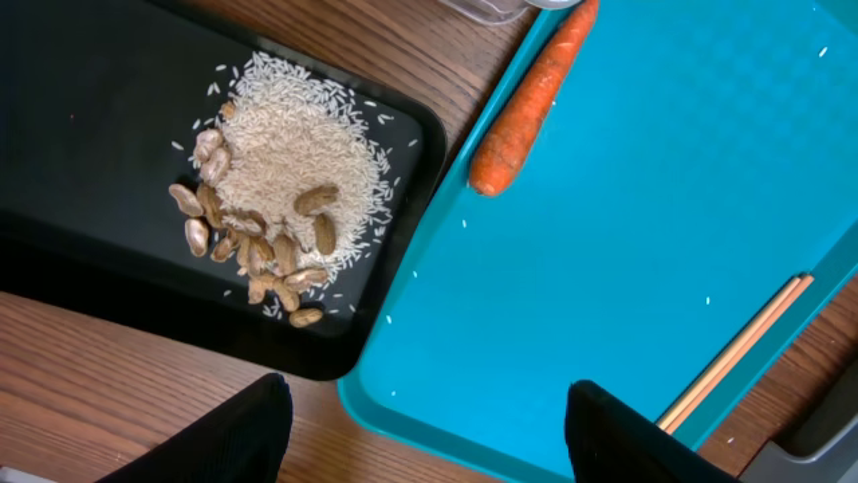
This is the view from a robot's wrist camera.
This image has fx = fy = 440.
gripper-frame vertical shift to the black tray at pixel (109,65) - 5.5cm up
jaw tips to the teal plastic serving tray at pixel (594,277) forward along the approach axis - 20.3cm
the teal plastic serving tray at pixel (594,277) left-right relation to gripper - right
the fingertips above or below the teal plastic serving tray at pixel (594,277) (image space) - below
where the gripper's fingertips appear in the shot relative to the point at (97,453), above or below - above
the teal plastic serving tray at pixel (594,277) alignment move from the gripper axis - 12.0cm right, 8.9cm down
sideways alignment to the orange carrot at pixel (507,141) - 4.6cm right
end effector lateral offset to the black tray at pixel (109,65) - 18.2cm left
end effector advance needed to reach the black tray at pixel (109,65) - 19.3cm
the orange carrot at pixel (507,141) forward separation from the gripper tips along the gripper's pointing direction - 18.5cm
